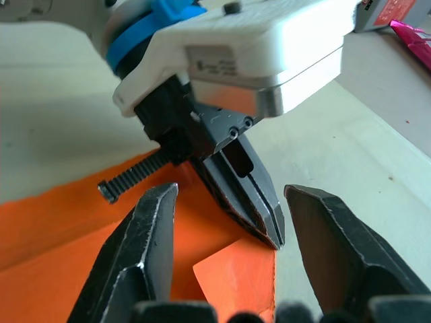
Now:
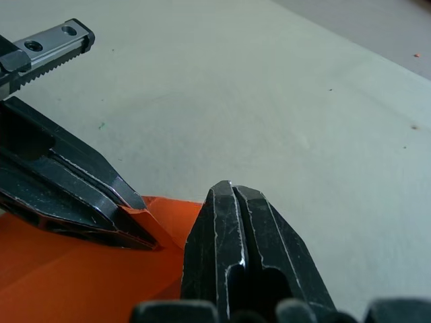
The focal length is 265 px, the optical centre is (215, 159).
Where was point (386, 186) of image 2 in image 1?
[360, 217]
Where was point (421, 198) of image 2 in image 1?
[382, 231]
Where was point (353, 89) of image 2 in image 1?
[352, 139]
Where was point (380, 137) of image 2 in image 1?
[363, 181]
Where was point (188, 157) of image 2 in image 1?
hidden
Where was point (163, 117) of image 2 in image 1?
hidden
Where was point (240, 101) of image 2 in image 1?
[263, 132]
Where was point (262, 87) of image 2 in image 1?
[282, 124]
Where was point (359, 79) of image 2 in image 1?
[358, 132]
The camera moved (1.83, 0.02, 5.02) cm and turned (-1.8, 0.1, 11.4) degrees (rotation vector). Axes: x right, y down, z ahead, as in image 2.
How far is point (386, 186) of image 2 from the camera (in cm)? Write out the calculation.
In image 1: (360, 217)
Lens distortion: small
With the camera's turn undone = (360, 217) rotated by (1.8, -0.1, -11.4) degrees = (366, 179)
Shift in x = 366 - 386 = -20 px
Pixels from centre = 366 - 215 = 151 px
Depth = (focal length * move right - pixels from centre * move ahead) / shift = (265 * 1.83 - 151 * 5.02) / (-20) = (484.95 - 758.02) / (-20) = -273.07 / (-20) = 13.7 cm
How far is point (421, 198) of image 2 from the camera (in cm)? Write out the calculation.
In image 1: (382, 231)
Lens distortion: small
With the camera's turn undone = (382, 231) rotated by (1.8, -0.1, -11.4) degrees = (390, 188)
Shift in x = 390 - 421 = -31 px
Pixels from centre = 390 - 215 = 175 px
Depth = (focal length * move right - pixels from centre * move ahead) / shift = (265 * 1.83 - 175 * 5.02) / (-31) = (484.95 - 878.5) / (-31) = -393.55 / (-31) = 12.7 cm
